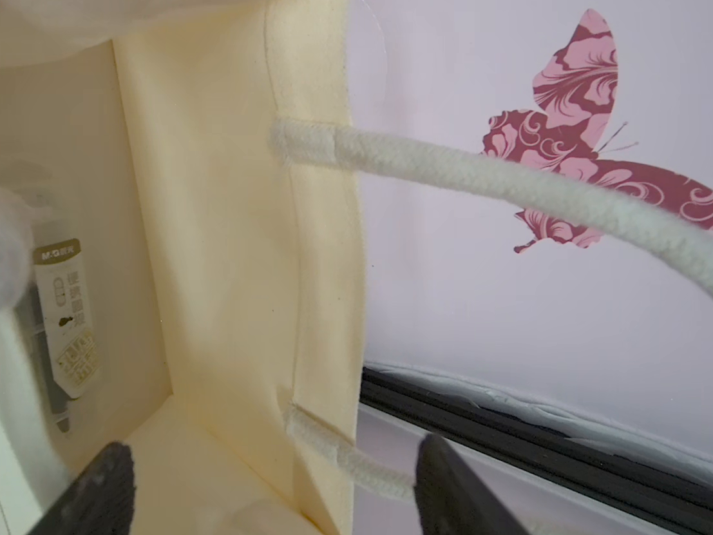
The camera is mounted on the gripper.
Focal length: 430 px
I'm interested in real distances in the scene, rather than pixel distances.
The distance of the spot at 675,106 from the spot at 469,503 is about 33.6 centimeters.
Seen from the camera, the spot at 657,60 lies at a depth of 31.7 centimeters.
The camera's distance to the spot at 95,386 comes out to 22.1 centimeters.
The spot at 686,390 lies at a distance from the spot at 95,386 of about 46.2 centimeters.
